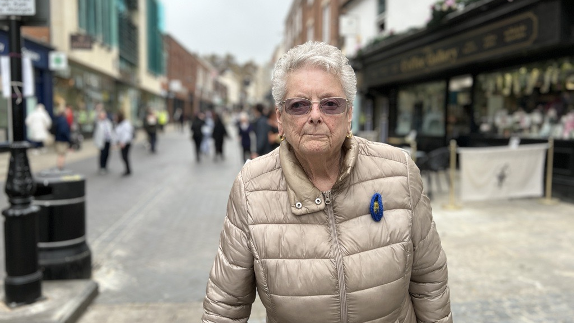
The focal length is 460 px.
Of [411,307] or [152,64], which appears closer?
[411,307]

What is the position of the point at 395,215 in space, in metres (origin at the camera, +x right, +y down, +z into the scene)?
(0.40, 0.20, 1.70)

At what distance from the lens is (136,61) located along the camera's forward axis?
33.5m

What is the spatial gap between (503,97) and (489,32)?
1.71m

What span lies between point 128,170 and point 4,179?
109 inches

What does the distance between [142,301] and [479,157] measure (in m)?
5.59

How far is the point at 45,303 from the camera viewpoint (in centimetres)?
392

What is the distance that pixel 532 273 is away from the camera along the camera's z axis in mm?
4594

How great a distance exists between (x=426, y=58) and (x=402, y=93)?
3893 mm

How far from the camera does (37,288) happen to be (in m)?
3.95

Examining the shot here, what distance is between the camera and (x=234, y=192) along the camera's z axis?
1763 millimetres

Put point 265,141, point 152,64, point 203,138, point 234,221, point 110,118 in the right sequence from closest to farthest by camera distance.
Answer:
point 234,221, point 265,141, point 203,138, point 110,118, point 152,64

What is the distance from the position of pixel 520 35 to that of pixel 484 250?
16.8 feet

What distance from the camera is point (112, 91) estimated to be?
2828 centimetres

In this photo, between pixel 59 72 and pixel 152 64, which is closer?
pixel 59 72

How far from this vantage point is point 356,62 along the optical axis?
17641 mm

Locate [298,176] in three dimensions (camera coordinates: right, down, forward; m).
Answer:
(0.04, 0.05, 1.68)

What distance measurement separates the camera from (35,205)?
4.20 metres

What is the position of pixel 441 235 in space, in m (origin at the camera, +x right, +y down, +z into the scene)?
(2.01, 0.97, 6.01)

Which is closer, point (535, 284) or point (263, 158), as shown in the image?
point (263, 158)

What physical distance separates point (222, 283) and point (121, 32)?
97.8ft

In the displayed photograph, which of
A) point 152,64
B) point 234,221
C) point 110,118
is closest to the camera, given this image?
point 234,221

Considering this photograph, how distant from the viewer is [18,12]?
3.84 metres
